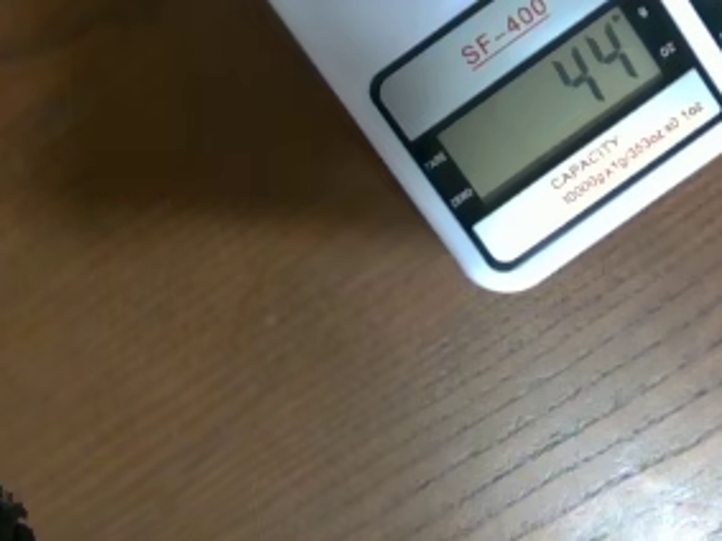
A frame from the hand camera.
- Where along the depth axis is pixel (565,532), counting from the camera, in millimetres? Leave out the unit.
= 215
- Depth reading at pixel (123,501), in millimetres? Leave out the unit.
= 225
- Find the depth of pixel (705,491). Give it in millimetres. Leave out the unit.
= 211
